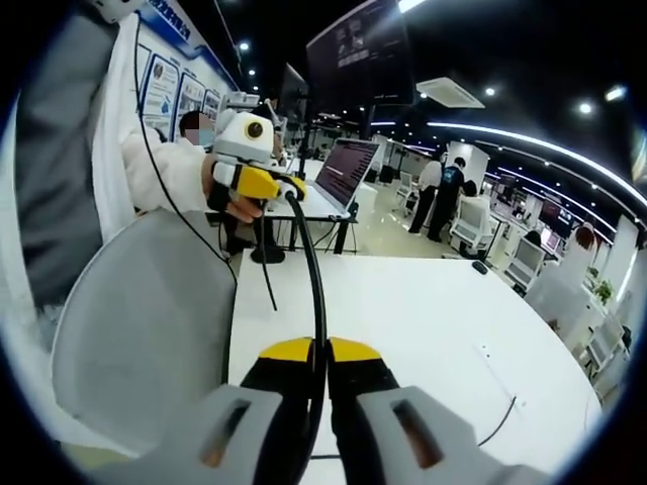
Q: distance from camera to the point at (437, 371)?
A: ~0.35 meters
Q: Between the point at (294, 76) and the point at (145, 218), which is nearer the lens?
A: the point at (145, 218)
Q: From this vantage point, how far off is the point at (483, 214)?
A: ~1.98 meters
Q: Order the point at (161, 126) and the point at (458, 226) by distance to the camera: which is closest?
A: the point at (161, 126)
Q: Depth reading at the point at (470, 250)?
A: ~2.55 meters
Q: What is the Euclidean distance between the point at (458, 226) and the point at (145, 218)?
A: ~2.98 meters
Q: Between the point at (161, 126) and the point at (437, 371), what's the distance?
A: ~2.51 meters
